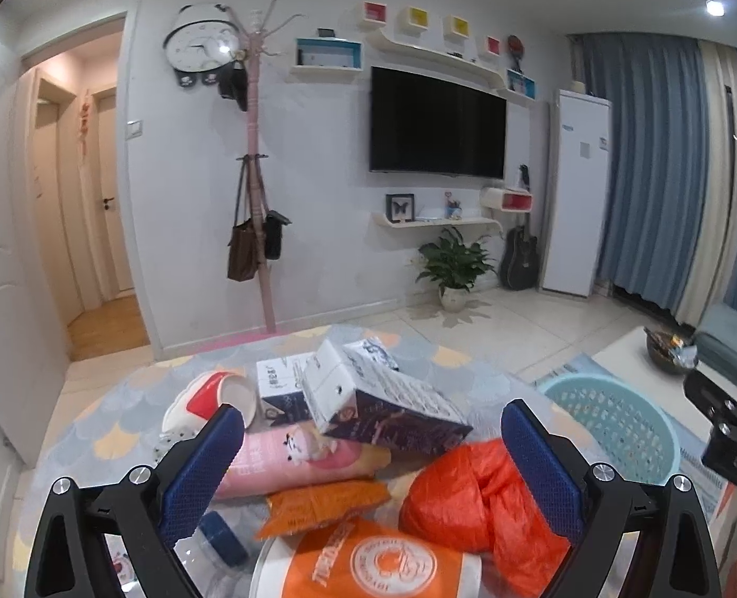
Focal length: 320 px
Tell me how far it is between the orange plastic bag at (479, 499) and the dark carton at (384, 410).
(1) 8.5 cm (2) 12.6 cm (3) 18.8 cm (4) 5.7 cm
1
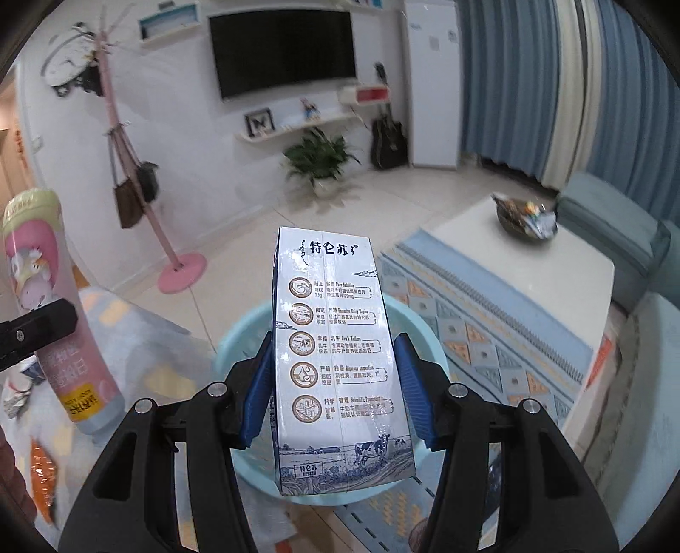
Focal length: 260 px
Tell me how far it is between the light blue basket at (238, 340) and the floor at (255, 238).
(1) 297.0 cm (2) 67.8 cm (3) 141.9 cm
3
